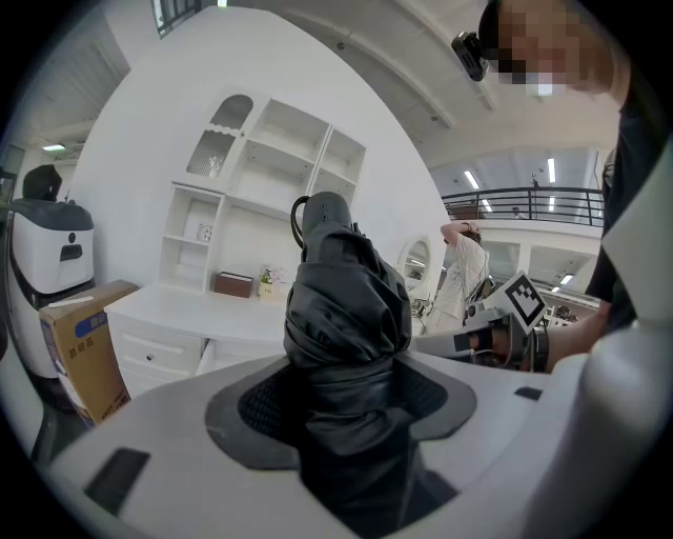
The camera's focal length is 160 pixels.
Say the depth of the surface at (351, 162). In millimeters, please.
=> Approximately 1065 mm.
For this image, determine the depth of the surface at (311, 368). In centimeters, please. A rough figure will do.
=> The camera is 9 cm from the surface at (311, 368).
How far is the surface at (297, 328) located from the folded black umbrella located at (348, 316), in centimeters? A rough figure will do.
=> 3 cm or so.
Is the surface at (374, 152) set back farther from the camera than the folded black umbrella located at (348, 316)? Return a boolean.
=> true
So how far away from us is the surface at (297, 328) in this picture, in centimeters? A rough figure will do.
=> The depth is 9 cm.
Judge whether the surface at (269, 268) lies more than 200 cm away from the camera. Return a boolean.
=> false
